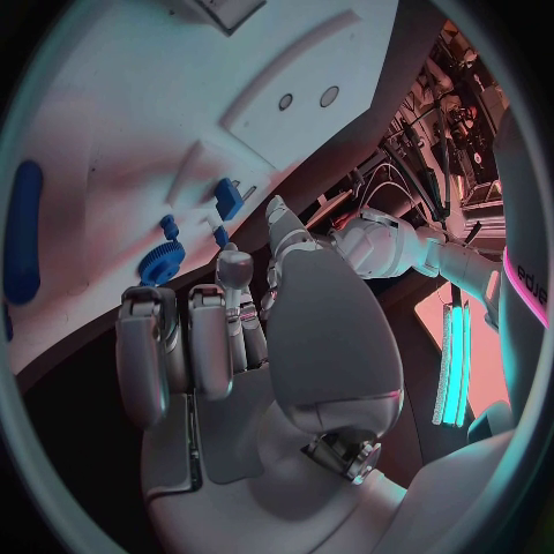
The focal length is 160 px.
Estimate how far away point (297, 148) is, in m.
0.154
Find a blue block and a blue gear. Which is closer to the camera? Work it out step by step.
Blue block: pixel (230, 201), depth: about 12.2 cm
Blue gear: pixel (161, 264), depth: about 15.1 cm
Comparison: 12.2 < 15.1
Closer to the camera: blue block
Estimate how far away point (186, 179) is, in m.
0.093
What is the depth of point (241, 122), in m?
0.083
